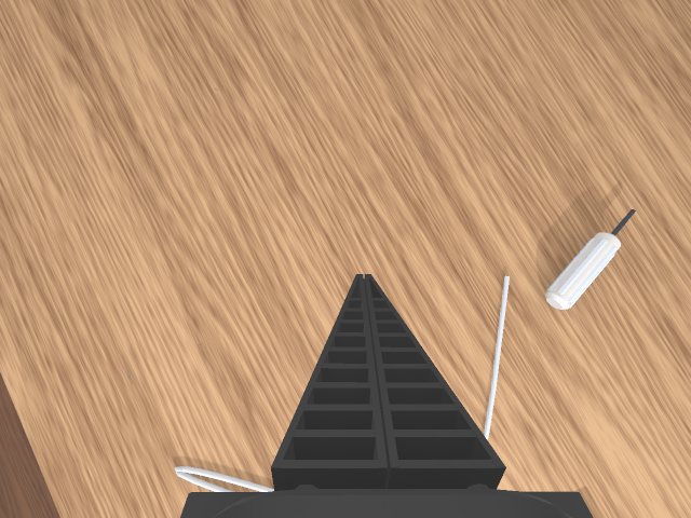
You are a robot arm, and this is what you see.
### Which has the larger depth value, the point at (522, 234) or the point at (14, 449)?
point at (14, 449)

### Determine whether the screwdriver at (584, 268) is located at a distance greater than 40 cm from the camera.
no

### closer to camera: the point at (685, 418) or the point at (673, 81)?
point at (685, 418)

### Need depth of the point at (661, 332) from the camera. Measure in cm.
27.7

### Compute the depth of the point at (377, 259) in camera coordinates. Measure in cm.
27.4

